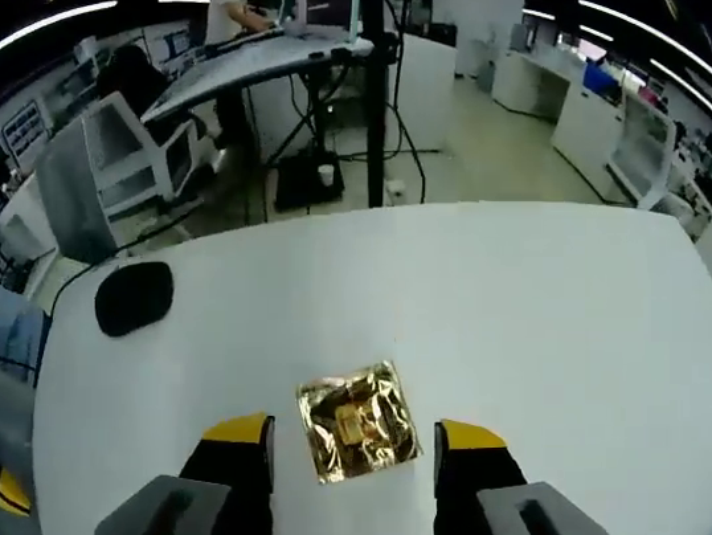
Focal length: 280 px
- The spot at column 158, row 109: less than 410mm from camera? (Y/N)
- Y
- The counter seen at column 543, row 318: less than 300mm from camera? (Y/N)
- Y
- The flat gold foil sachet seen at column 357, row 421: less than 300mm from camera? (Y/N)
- Y
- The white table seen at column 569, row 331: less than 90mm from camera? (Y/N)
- N
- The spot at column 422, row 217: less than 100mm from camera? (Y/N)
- N
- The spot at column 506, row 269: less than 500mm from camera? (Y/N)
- Y
